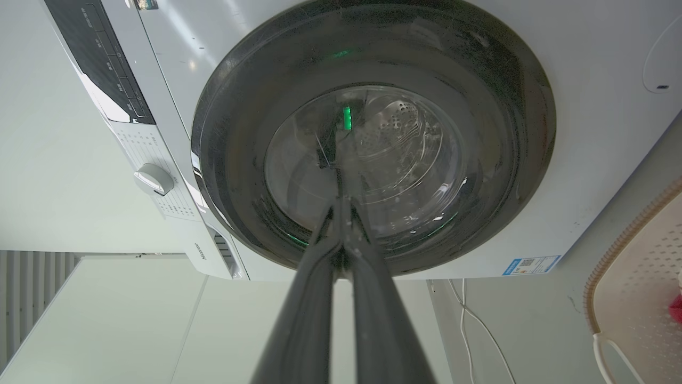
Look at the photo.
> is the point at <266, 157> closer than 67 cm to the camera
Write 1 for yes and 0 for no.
1
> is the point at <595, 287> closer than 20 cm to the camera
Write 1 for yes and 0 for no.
0
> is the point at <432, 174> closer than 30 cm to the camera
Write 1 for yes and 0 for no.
0
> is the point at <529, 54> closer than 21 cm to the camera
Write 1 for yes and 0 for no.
0
